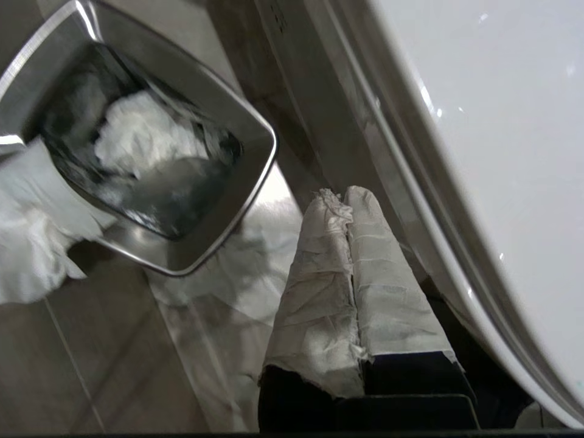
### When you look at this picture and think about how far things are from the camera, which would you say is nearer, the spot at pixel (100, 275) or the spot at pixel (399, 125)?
The spot at pixel (399, 125)

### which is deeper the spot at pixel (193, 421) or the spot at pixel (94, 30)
The spot at pixel (193, 421)

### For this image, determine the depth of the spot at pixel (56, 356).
Approx. 37.2 cm

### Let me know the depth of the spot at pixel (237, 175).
Approx. 35.8 cm

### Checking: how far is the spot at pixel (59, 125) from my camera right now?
Approx. 40.8 cm

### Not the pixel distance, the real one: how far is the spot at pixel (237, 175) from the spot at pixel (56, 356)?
Approx. 23.9 cm

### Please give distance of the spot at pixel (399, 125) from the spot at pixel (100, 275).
Approx. 45.3 cm

